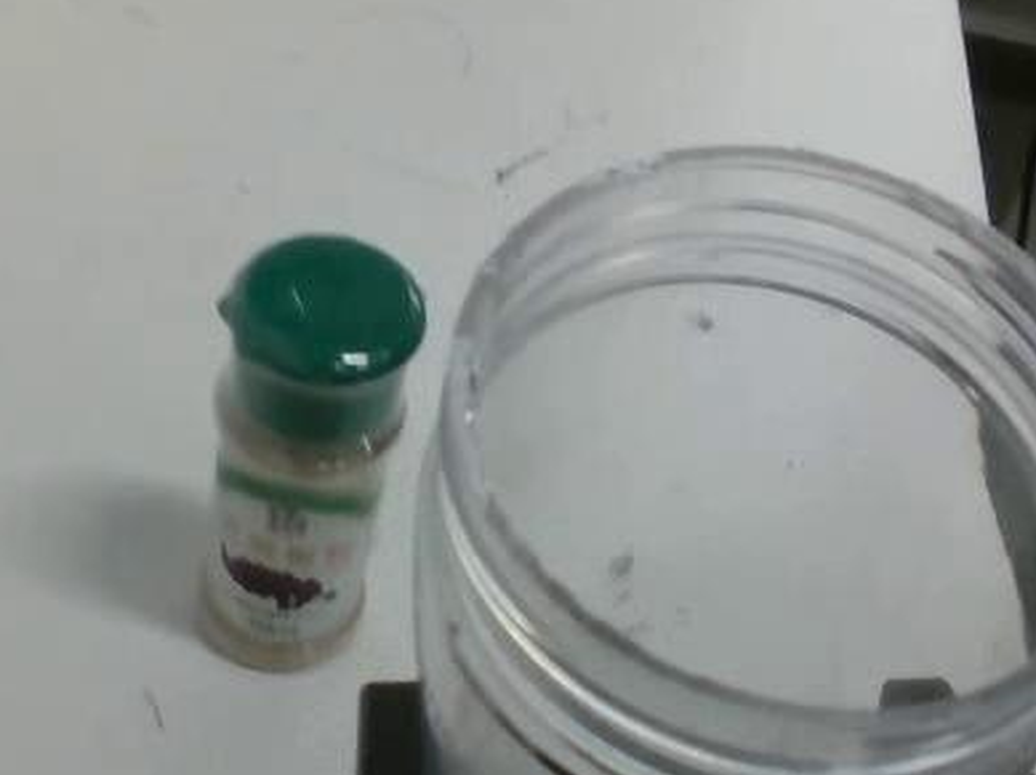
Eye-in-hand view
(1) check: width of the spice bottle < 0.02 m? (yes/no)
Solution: no
